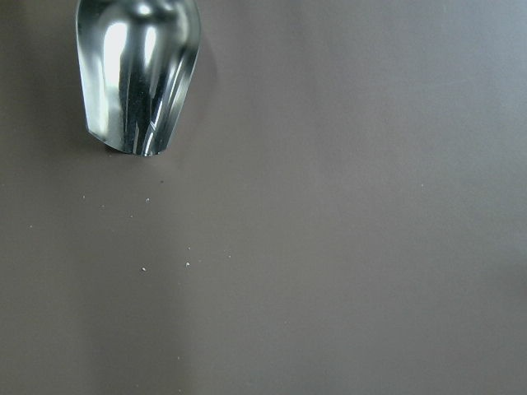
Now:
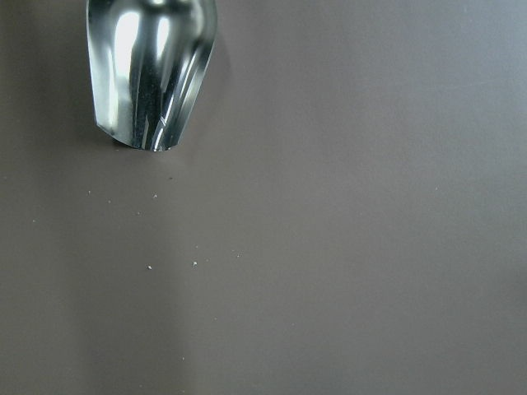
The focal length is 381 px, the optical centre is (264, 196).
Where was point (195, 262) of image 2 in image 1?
[188, 263]
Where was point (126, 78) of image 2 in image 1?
[116, 86]
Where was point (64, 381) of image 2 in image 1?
[63, 382]
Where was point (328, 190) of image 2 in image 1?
[316, 189]
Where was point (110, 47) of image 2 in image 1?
[100, 57]
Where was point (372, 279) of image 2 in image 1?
[362, 276]
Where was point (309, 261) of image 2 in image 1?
[299, 259]
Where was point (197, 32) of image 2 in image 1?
[183, 40]
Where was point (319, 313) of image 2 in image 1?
[310, 310]
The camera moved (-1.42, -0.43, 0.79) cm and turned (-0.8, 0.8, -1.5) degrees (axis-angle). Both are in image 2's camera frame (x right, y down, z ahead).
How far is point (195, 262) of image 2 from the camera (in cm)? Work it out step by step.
Match in image 1: (188, 263)
Lens distortion: small
Without the rotation = (188, 263) rotated by (0.8, -0.8, 1.5) degrees = (181, 256)
Shift in x = 181 - 195 = -14 px
Pixels from centre = 181 - 264 = -83 px
Depth = (focal length · move right - pixels from centre · move ahead) / shift = (381 · (-1.42) - (-83) · 0.79) / (-14) = (-541.02 - (-65.57)) / (-14) = -475.45 / (-14) = 34.0 cm
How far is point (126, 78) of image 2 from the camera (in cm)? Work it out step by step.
Match in image 1: (116, 86)
Lens distortion: small
Without the rotation = (116, 86) rotated by (0.8, -0.8, 1.5) degrees = (112, 76)
Shift in x = 112 - 126 = -14 px
Pixels from centre = 112 - 264 = -152 px
Depth = (focal length · move right - pixels from centre · move ahead) / shift = (381 · (-1.42) - (-152) · 0.79) / (-14) = (-541.02 - (-120.08)) / (-14) = -420.94 / (-14) = 30.1 cm
